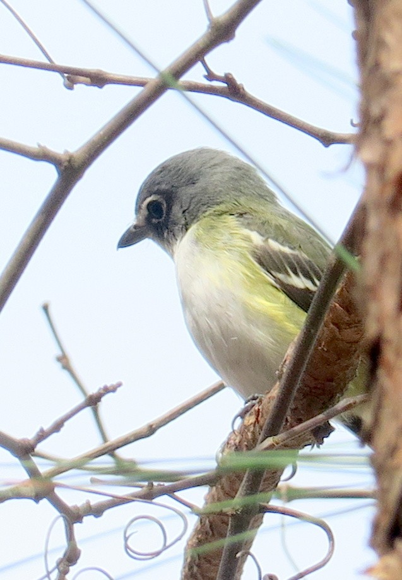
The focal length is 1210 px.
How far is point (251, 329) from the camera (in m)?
0.299
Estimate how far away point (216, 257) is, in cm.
31.4
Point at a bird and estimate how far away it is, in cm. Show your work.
Pixel: (231, 261)
Opposite edges: (182, 153), (353, 430)
Apparent size = √((353 - 182)² + (430 - 153)²) = 326 px
Real size ≈ 8.5 cm
Depth = focal length × real size / apparent size = 1210 × 8.5 / 326 = 31.5 cm
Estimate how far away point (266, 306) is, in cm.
30.2
